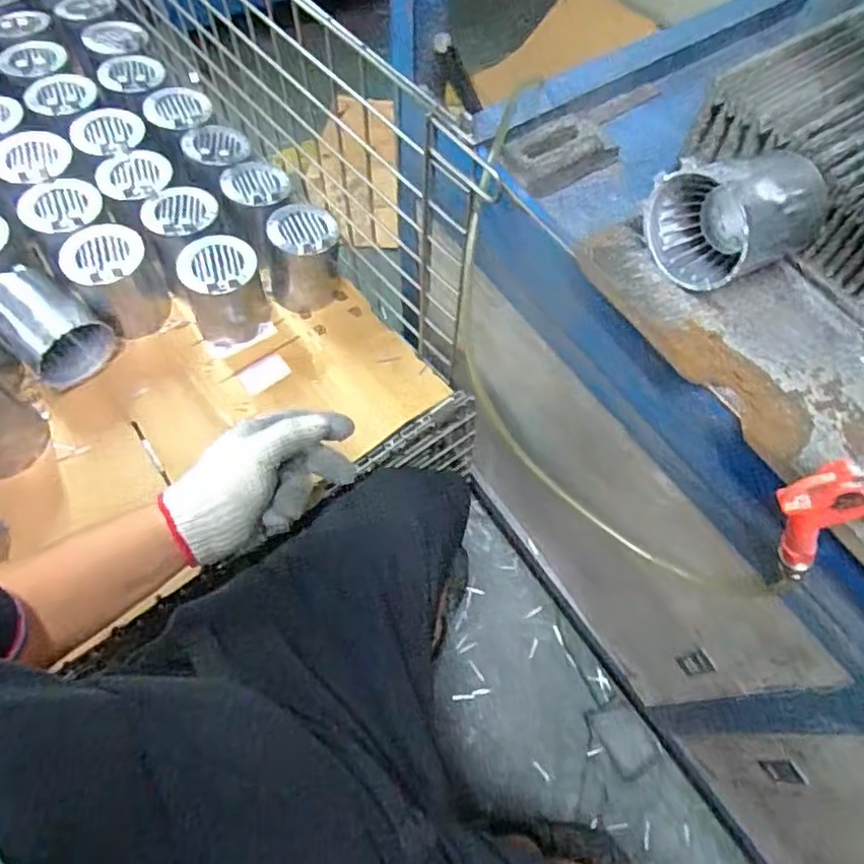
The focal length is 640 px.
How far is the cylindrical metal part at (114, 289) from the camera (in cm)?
78.2
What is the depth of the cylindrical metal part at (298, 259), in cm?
84.2
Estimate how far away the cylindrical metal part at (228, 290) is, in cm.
79.4
